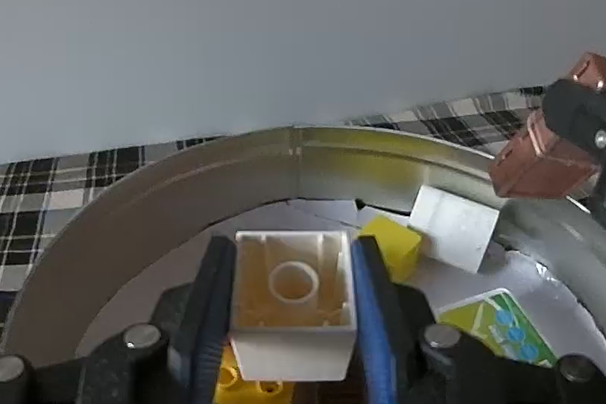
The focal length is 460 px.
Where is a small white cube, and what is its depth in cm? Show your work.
Position in the image: (455, 226)
Edge pixels: (438, 260), (461, 197)
Size in the image = √((461 − 438)² + (260 − 197)²) = 67 px
Actual size ≈ 3.6 cm
Depth = focal length × actual size ÷ size in the image = 460 × 3.6 ÷ 67 = 24.7 cm
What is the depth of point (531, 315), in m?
0.200
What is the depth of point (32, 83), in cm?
30.0
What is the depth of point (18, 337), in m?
0.128
